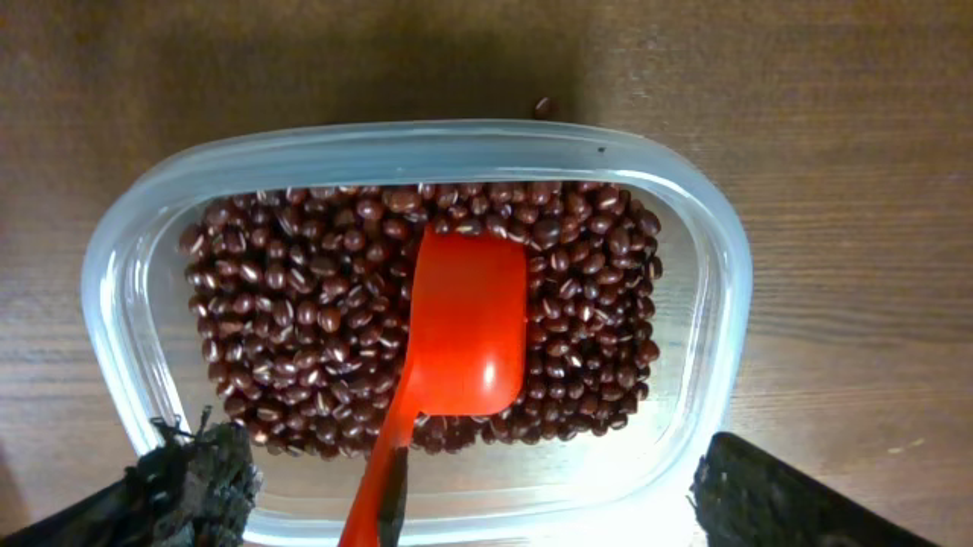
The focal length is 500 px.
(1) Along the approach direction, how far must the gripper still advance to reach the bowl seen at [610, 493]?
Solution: Around 3.9 cm.
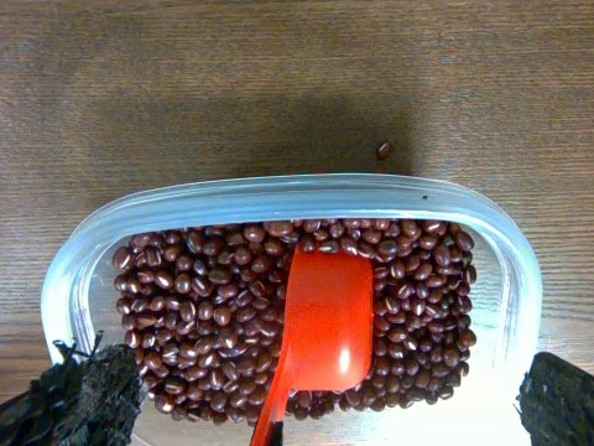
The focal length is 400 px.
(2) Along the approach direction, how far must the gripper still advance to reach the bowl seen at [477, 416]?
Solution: Around 10.1 cm.
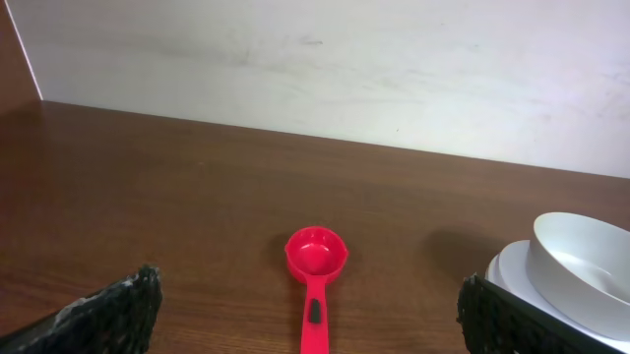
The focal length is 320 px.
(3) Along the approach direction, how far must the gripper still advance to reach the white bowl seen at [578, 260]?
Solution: Around 17.9 cm.
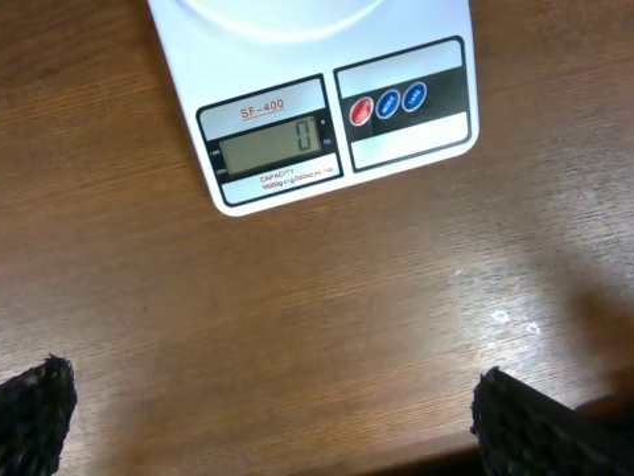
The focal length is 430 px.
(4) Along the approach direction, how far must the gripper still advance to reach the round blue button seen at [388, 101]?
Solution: Around 16.5 cm.
